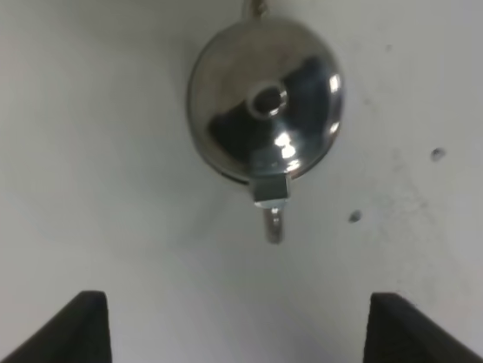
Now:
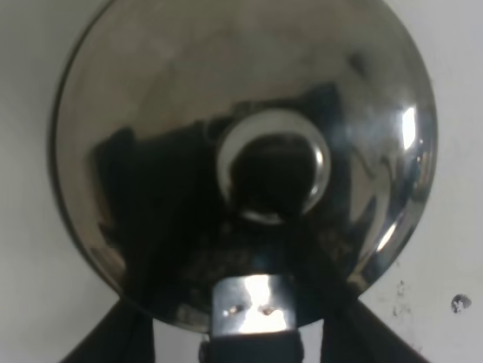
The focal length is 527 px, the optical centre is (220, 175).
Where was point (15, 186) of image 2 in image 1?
[164, 143]
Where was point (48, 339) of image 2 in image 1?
[196, 220]
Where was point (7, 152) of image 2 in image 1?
[156, 126]
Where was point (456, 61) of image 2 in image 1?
[392, 16]
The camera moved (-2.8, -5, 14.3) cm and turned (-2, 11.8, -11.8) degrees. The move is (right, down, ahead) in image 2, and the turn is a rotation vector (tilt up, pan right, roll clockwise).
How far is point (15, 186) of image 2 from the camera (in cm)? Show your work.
Match in image 1: (164, 143)
Lens distortion: small
Without the rotation = (164, 143) rotated by (2, -11.8, 11.8) degrees = (61, 100)
Shift in y = 100 - 186 = -86 px
Pixels from centre = 100 - 175 = -75 px
Depth = (focal length × move down - pixels from centre × move ahead) / shift = (527 × (-5) - (-75) × 14.3) / (-86) = (-2635 - (-1072.5)) / (-86) = -1562.5 / (-86) = 18.2 cm
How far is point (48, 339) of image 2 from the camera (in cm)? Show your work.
Match in image 1: (196, 220)
Lens distortion: small
Without the rotation = (196, 220) rotated by (2, -11.8, 11.8) degrees = (78, 185)
Shift in y = 185 - 339 = -154 px
Pixels from centre = 185 - 175 = 10 px
Depth = (focal length × move down - pixels from centre × move ahead) / shift = (527 × (-5) - 10 × 14.3) / (-154) = (-2635 - 143) / (-154) = -2778 / (-154) = 18.0 cm
